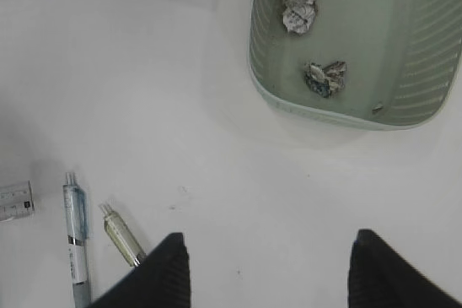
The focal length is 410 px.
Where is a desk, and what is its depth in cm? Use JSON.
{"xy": [278, 189], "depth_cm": 37.6}
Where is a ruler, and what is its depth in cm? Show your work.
Position in the image: (15, 202)
Opposite edges: (12, 185), (18, 218)
Size in pixels = sqrt((18 - 12)**2 + (218 - 185)**2) = 34 px
True size ~ 2.9 cm
Depth = focal length * true size / size in pixels = 410 * 2.9 / 34 = 35.0 cm
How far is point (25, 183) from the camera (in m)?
0.366
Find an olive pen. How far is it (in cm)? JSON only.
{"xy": [127, 240], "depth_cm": 35.9}
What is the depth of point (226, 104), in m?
0.379
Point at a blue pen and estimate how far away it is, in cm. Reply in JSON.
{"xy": [77, 240], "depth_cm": 35.6}
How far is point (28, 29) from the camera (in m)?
0.377
